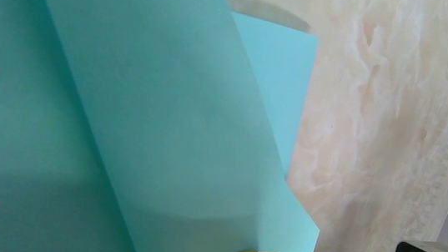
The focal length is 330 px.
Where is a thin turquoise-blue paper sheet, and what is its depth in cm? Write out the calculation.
Position in the image: (168, 89)
Edge pixels: (93, 135), (254, 75)
Apparent size = sqrt((254 - 93)**2 + (135 - 75)**2) = 172 px
Physical size ~ 3.4 cm
Distance from the camera = focal length * physical size / apparent size = 330 * 3.4 / 172 = 6.5 cm
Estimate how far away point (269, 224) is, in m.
0.091
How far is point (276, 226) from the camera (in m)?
0.094
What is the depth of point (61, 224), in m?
0.060
